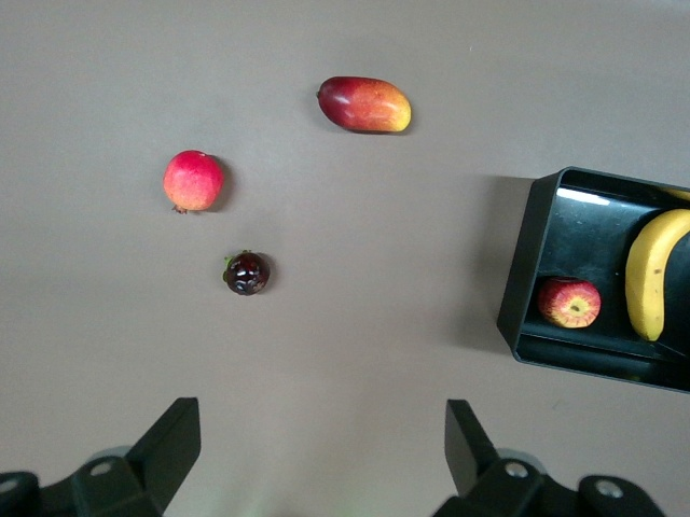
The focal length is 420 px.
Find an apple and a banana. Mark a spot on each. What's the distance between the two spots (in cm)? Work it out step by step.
Apple: at (570, 303), depth ≈ 53.7 cm
Banana: at (652, 275), depth ≈ 55.0 cm
Offset in the image plane ≈ 12.2 cm
Depth offset = 55.0 - 53.7 = 1.3 cm
Distance = √(offset in the image plane² + depth offset²) = √(12.2² + 1.3²) = 12.3 cm
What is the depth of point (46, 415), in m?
0.673
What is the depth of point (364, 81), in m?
0.518
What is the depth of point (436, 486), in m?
0.664
